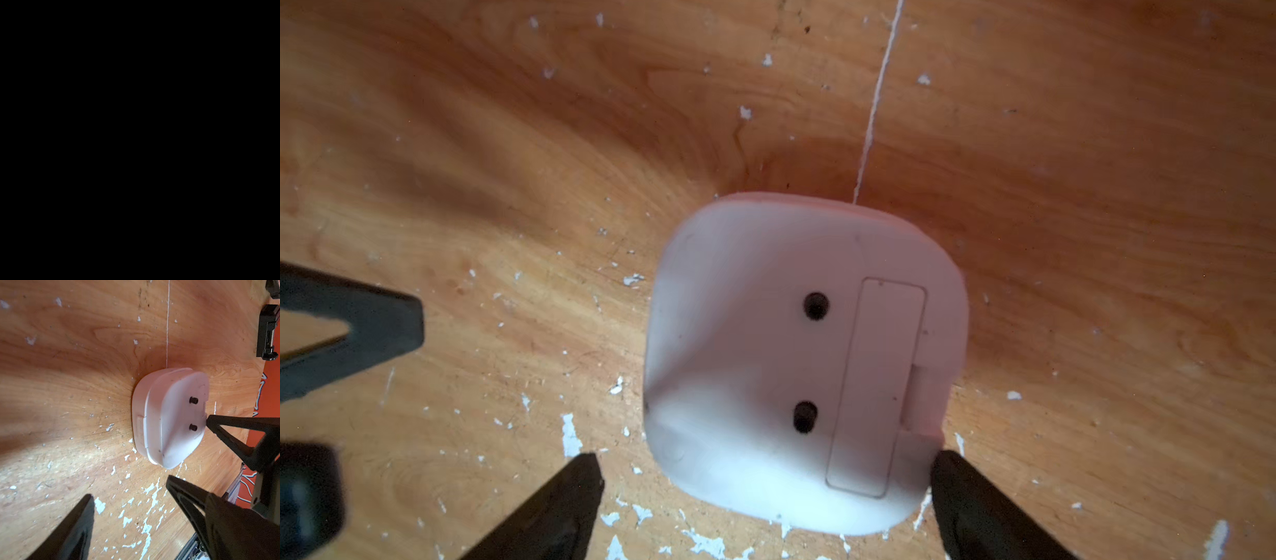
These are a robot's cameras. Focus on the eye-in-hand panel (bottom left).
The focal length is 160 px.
1. Do I correct left or right to get aligned with the alarm at (168, 419)?
Right.
2. Determine the axial distance between the fingertips and the alarm at (168, 419). Measure in centimetres.
7.0 cm.
3. Up or down in the image to point at the alarm at (168, 419)?
Up.
